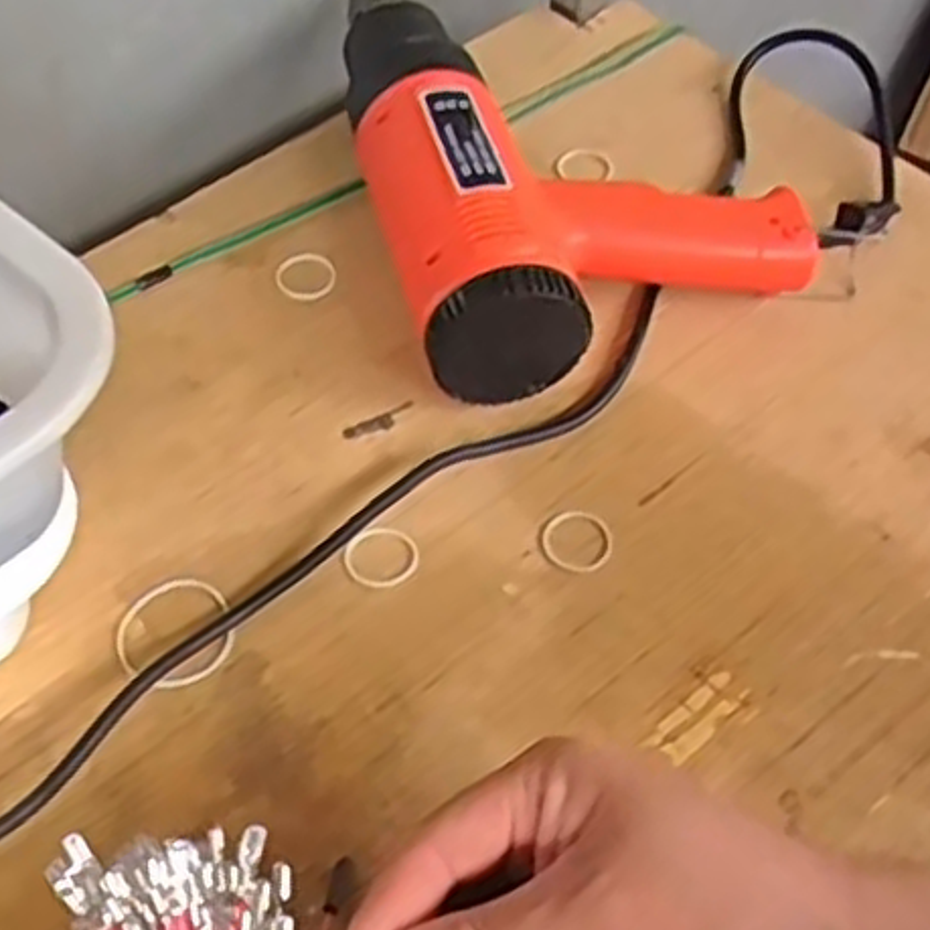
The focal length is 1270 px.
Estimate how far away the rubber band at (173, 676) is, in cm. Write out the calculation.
Edge pixels: (114, 633), (234, 633)
Actual size ≈ 4.7 cm
Apparent size = 234 - 114 = 120 px
Distance from the camera = focal length · actual size / apparent size = 1270 · 4.7 / 120 = 49.7 cm
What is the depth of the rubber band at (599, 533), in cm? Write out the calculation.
Edge pixels: (537, 542), (613, 542)
Actual size ≈ 3.1 cm
Apparent size = 613 - 537 = 76 px
Distance from the camera = focal length · actual size / apparent size = 1270 · 3.1 / 76 = 51.8 cm
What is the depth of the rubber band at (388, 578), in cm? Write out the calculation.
Edge pixels: (341, 559), (420, 558)
Actual size ≈ 3.2 cm
Apparent size = √((420 - 341)² + (559 - 558)²) = 79 px
Distance from the camera = focal length · actual size / apparent size = 1270 · 3.2 / 79 = 51.4 cm
